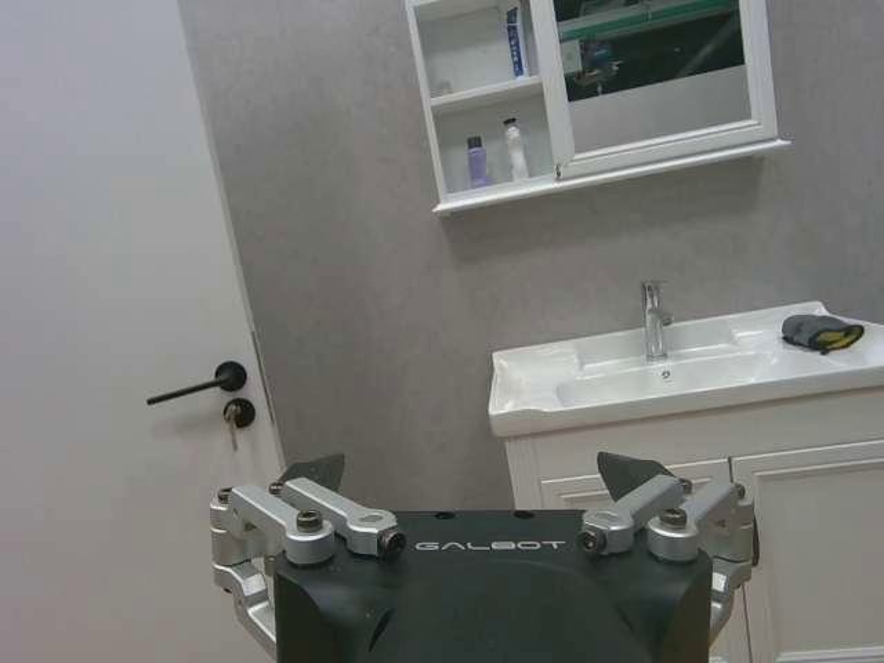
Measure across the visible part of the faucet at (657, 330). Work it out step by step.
Real span ≈ 18.8 cm
Edges: (655, 280), (659, 359)
Span in the image = √((659 - 655)² + (359 - 280)²) = 79 px
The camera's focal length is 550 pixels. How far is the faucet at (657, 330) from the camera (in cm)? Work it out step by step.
Depth = focal length × real span / span in the image = 550 × 18.8 / 79 = 130.9 cm
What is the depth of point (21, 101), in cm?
84.1
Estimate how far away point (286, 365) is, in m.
1.476
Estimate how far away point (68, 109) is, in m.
0.848
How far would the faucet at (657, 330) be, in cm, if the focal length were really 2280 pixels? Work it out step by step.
Depth = focal length × real span / span in the image = 2280 × 18.8 / 79 = 542.6 cm
